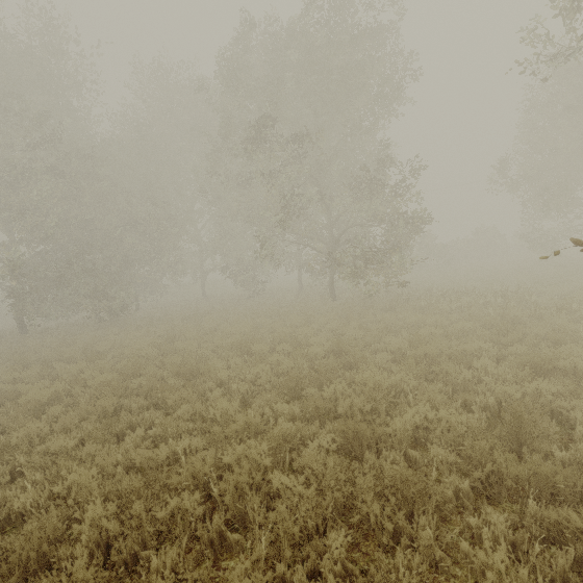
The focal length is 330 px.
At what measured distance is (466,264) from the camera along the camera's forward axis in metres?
29.4

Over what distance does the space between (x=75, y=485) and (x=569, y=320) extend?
40.4 feet

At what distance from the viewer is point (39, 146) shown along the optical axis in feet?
49.9

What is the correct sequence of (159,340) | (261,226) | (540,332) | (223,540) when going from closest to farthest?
(223,540), (540,332), (159,340), (261,226)

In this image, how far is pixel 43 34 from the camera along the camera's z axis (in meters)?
19.2

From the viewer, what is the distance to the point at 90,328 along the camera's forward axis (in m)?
19.7

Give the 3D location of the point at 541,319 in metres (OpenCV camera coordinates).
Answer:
(7.33, 0.83, 9.98)

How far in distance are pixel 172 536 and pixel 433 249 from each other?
101 ft

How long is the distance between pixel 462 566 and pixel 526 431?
233 cm

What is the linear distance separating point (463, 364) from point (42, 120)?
19.5 m

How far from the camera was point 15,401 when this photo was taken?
8.92m

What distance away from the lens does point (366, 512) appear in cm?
365

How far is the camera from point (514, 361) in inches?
271

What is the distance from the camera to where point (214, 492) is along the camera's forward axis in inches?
161

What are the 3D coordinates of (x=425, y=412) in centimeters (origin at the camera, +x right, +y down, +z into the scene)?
(217, 198, 542)

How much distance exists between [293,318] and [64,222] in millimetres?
14814

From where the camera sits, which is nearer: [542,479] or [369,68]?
[542,479]

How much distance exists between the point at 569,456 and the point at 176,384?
7607mm

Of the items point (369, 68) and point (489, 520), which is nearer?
point (489, 520)

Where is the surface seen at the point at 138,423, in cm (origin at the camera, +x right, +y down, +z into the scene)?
(-323, 279, 684)

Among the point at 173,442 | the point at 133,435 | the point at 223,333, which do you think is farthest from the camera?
the point at 223,333

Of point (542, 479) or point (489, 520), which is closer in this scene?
point (489, 520)

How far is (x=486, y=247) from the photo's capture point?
33.4 meters
